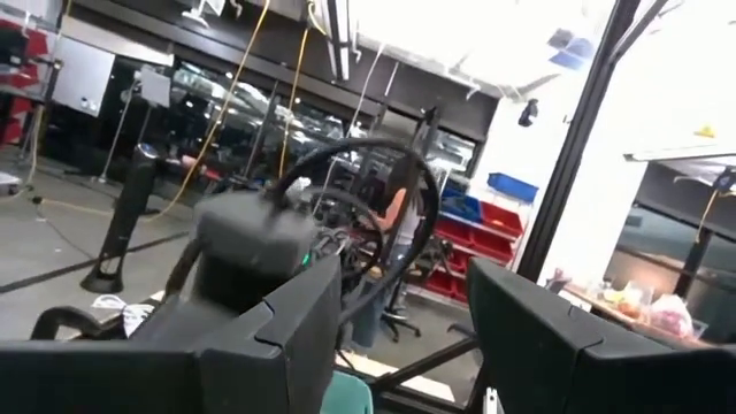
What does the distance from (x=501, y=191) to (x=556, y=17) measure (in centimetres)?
229.1

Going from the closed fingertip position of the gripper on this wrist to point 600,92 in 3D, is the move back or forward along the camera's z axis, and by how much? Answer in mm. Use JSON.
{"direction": "forward", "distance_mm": 678}

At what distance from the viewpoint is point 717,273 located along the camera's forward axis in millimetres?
3806

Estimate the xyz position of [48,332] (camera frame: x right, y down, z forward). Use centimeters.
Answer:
(-60.0, 22.5, 68.4)

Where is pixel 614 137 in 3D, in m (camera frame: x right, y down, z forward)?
(2.710, -0.834, 4.118)

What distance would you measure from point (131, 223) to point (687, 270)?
5472 mm

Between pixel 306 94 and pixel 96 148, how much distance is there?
279.8cm

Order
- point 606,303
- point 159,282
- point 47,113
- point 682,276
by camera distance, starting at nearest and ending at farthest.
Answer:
point 159,282 → point 606,303 → point 682,276 → point 47,113

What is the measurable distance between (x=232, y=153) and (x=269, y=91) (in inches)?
37.65

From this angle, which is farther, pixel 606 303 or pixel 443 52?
pixel 443 52

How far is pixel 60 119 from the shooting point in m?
4.685

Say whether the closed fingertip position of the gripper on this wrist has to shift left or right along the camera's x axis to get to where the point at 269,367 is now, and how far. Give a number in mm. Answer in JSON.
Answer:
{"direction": "left", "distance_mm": 25}

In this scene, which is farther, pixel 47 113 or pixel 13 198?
pixel 47 113

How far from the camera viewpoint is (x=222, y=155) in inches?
187.97

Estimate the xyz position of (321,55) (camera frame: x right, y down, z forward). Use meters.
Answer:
(-0.687, -2.128, 5.052)

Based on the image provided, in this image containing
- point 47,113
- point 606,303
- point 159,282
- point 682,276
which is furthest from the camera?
point 47,113

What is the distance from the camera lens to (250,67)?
4887mm

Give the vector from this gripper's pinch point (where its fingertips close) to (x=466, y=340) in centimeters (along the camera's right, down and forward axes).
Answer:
(22.9, 30.8, 83.1)

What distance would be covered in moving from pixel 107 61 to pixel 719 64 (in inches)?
248.38

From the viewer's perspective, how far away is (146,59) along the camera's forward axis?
186.46 inches

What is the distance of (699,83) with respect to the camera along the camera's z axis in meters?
3.367

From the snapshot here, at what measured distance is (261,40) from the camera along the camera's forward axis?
490.0 cm

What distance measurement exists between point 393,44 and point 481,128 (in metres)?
1.717

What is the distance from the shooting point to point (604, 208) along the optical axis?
4213mm

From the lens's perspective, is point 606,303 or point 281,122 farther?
point 281,122

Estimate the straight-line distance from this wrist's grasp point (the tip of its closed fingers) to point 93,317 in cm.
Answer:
82.5

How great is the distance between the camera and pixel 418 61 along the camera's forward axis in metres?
5.318
